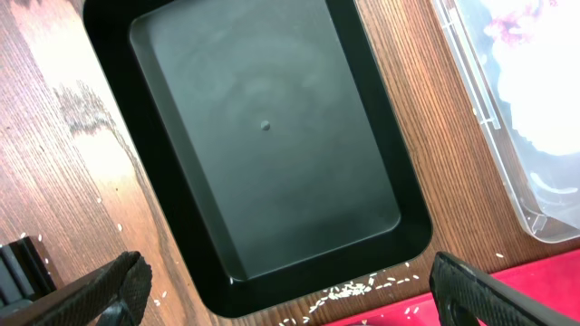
Across and up/down, how far is the black tray at <250, 100> from where the TCP is pointing? Use centimeters. Round it. -> Move 3 centimeters left and 1 centimeter up to align with the black tray at <250, 100>.
Along the approach axis, how far is the black tray at <250, 100> ahead of the jaws? Use centimeters. Round it. -> About 18 centimeters.
